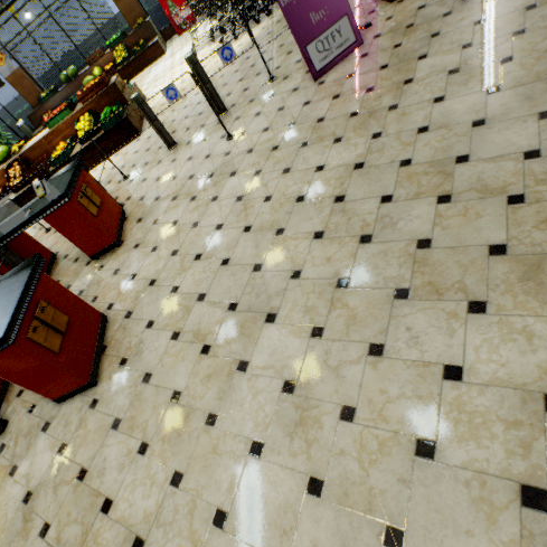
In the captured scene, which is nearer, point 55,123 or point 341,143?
point 341,143

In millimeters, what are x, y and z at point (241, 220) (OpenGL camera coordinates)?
(-370, 566, -3924)

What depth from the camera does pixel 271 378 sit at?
2.51 meters

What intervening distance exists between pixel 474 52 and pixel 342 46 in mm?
1909

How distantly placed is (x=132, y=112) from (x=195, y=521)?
8312 mm

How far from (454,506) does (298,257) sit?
201 cm

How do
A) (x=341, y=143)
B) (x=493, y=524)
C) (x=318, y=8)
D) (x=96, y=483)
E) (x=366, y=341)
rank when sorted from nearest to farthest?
(x=493, y=524) < (x=366, y=341) < (x=96, y=483) < (x=341, y=143) < (x=318, y=8)

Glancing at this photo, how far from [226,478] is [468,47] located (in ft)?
15.2

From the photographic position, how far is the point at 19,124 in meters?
13.9

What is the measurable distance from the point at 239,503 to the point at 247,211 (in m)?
2.80

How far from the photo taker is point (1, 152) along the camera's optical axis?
27.8ft

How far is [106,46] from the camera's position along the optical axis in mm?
13472

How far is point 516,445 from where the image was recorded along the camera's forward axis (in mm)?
1717

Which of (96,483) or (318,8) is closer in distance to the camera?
(96,483)

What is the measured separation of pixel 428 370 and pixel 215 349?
1.60m

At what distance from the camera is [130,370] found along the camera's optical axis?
3.23 m

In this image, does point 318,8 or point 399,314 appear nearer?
point 399,314

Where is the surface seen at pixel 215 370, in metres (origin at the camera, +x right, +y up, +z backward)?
(-0.47, -0.78, -2.78)

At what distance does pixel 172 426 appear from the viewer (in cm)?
262

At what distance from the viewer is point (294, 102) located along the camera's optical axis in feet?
16.8

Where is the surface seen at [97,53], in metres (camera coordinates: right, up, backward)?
(-6.38, 7.93, -12.82)

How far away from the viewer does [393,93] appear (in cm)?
409

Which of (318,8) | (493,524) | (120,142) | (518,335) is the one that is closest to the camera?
(493,524)
